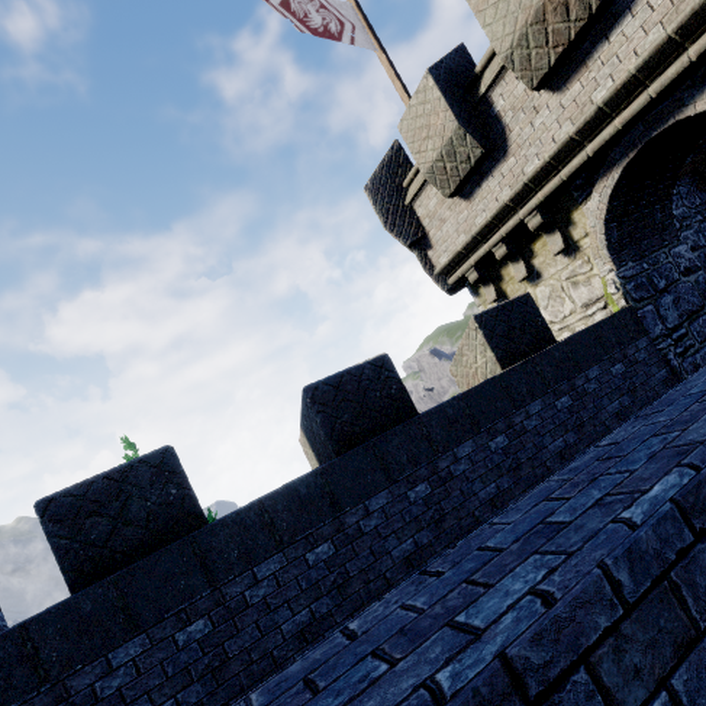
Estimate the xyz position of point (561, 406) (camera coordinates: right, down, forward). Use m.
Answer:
(2.93, 0.77, 6.34)

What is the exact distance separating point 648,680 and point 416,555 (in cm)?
376

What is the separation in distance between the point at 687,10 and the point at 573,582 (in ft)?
22.9

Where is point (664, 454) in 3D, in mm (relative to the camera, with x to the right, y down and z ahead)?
(1459, 479, 2080)

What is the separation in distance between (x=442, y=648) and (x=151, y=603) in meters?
3.60

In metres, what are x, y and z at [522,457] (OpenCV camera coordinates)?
(2.21, 1.37, 5.84)

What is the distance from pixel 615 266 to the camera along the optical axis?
7.70m

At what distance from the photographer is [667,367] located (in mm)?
7348

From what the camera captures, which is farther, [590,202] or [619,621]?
[590,202]

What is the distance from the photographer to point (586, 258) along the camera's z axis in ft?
26.7

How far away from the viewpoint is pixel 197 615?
162 inches

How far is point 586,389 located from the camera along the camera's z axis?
6.61 meters

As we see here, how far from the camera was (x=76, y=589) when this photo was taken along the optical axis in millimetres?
4416

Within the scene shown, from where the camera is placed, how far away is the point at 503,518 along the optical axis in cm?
236

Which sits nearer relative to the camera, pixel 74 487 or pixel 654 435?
pixel 654 435

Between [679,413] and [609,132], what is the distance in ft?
18.9

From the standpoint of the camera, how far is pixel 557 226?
833 centimetres

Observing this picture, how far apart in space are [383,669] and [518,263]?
892 centimetres

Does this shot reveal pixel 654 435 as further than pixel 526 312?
No

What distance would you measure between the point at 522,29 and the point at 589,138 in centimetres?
179

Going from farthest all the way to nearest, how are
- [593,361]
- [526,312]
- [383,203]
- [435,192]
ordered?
1. [383,203]
2. [435,192]
3. [526,312]
4. [593,361]

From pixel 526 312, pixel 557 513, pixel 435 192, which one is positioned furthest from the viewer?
pixel 435 192

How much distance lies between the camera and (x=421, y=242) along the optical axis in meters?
11.1
